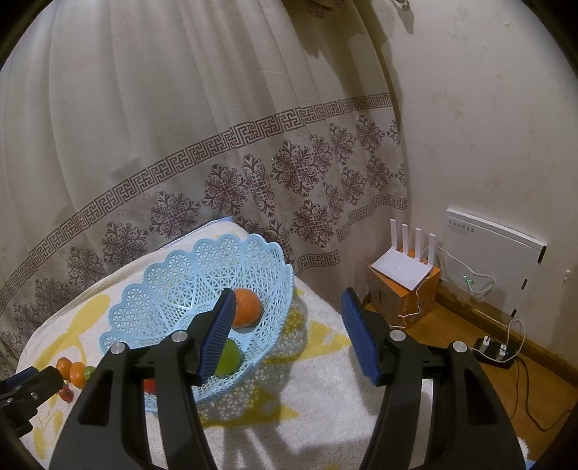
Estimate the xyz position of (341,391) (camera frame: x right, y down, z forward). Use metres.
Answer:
(0.039, 0.108, 0.124)

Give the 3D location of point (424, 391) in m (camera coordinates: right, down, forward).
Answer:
(0.092, 0.103, 0.099)

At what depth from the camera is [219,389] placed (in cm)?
10.0

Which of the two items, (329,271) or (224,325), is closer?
(224,325)

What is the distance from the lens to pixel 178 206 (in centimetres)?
50.3

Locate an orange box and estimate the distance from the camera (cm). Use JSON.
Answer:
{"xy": [390, 296], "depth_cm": 78.2}

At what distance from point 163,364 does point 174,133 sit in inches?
20.63

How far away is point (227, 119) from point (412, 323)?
994mm

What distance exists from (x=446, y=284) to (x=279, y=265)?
2.943 feet

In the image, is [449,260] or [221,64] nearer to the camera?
[221,64]

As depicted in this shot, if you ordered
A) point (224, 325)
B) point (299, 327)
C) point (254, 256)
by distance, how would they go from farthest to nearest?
point (254, 256) > point (299, 327) > point (224, 325)

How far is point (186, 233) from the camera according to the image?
53.9cm

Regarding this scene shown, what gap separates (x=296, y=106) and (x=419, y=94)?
1.475ft

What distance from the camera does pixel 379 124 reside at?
65.6 cm

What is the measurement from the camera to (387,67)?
54.3 cm

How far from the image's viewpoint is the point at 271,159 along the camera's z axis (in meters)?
0.52

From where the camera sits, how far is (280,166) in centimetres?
53.7

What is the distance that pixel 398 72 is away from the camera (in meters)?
0.53
